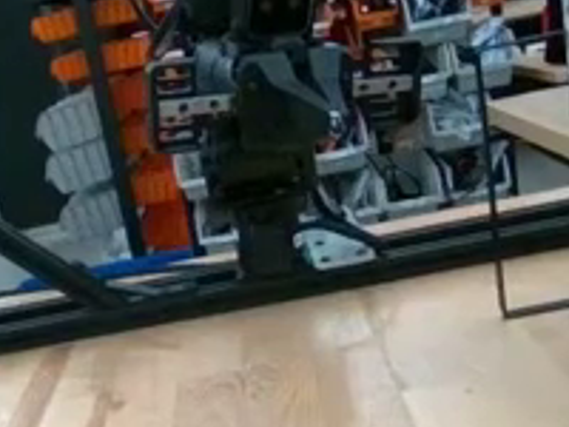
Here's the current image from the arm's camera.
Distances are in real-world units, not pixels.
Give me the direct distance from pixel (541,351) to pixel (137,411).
26.1 centimeters

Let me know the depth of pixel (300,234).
80.8 centimeters

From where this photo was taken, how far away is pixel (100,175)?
291.4 centimeters

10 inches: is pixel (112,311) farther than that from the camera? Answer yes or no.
Yes

